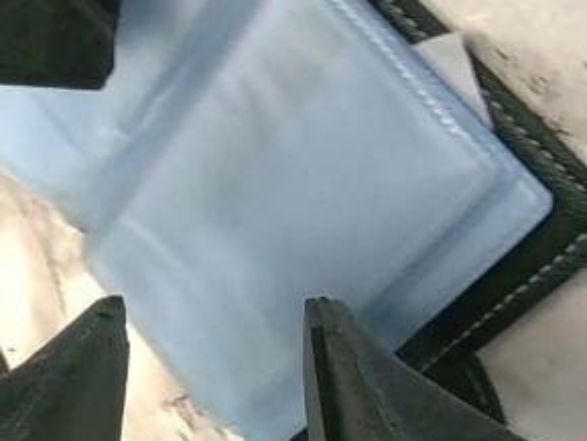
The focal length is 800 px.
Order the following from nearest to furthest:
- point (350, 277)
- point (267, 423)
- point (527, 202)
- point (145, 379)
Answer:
1. point (527, 202)
2. point (350, 277)
3. point (267, 423)
4. point (145, 379)

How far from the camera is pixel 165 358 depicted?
0.191m

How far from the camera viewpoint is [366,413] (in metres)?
0.091

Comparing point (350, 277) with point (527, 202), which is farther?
point (350, 277)

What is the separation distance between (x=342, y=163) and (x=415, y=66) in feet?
0.078

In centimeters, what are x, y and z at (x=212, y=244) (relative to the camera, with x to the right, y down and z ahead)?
(-1.8, 0.5, 17.6)

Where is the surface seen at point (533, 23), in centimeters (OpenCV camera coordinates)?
(4.0, -3.3, 13.5)

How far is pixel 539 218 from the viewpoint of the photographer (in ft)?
0.445

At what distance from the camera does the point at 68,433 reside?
0.100 m

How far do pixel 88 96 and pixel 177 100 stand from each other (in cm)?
2.6

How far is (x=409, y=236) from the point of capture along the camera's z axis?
14.8cm

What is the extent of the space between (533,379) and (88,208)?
0.369ft

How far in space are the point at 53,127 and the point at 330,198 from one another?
0.254ft

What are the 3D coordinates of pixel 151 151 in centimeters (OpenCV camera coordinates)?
(-3.2, -1.6, 17.8)

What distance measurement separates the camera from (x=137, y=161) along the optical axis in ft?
0.596

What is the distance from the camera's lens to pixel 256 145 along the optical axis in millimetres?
163

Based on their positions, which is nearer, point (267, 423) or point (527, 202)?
point (527, 202)

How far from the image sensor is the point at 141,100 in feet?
0.575

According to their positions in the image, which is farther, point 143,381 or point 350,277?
point 143,381

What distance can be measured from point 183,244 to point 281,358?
3.4cm

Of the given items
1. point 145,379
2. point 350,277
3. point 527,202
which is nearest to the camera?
point 527,202

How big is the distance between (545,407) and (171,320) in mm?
84

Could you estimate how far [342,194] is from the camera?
0.154 m
